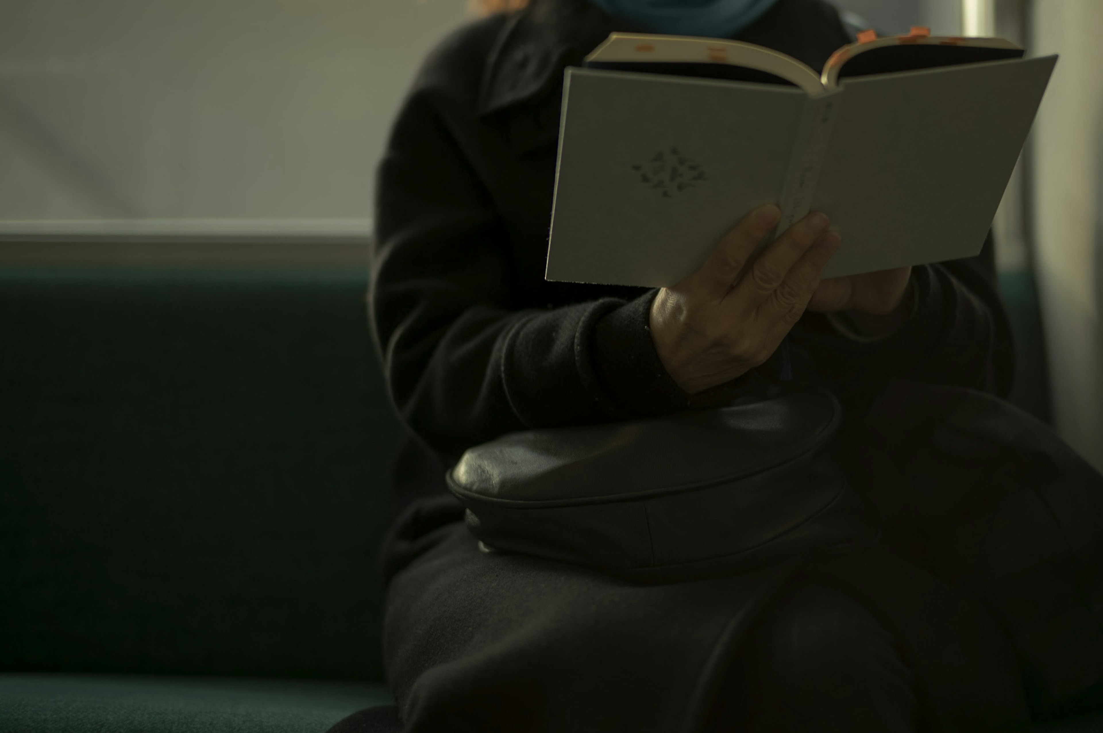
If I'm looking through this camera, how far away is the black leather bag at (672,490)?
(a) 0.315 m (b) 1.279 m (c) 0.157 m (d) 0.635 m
d
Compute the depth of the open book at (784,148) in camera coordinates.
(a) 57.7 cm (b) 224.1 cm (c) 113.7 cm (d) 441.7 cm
a
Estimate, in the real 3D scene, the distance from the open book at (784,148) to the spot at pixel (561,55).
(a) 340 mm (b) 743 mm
a
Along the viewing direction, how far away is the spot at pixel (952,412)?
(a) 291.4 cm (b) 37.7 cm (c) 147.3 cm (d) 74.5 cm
d
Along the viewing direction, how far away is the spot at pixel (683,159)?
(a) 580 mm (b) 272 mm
a
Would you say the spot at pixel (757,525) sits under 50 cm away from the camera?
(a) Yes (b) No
b
